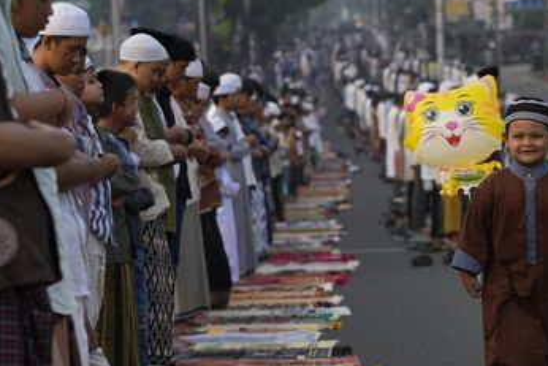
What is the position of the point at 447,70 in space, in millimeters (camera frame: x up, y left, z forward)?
(2863, -4413, 48503)

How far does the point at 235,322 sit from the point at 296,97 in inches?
1106

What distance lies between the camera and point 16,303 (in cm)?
455

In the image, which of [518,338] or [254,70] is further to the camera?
[254,70]

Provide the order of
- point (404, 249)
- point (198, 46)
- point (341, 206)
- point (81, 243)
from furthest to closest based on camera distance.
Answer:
point (198, 46) → point (341, 206) → point (404, 249) → point (81, 243)

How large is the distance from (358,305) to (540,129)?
634 cm

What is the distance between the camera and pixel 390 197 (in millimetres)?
31951

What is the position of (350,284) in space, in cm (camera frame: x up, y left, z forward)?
(-88, -67, 1651)

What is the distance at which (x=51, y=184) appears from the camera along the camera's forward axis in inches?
185

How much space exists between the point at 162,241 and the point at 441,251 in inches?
373

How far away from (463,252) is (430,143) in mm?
2301

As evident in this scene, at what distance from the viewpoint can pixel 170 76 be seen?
40.9 ft

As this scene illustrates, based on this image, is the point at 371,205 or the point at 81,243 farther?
the point at 371,205

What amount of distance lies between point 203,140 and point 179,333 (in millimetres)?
1618

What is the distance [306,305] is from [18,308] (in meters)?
10.2

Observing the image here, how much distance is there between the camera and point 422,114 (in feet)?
35.8

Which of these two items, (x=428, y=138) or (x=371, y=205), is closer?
(x=428, y=138)

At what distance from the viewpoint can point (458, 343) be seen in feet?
38.7

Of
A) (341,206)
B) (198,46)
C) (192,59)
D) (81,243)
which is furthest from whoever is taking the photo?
(198,46)

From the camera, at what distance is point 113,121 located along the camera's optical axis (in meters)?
9.90

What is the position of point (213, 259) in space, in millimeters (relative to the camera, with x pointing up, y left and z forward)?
(-585, 469, 14616)

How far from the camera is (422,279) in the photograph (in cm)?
1680

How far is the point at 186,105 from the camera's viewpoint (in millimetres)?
13700
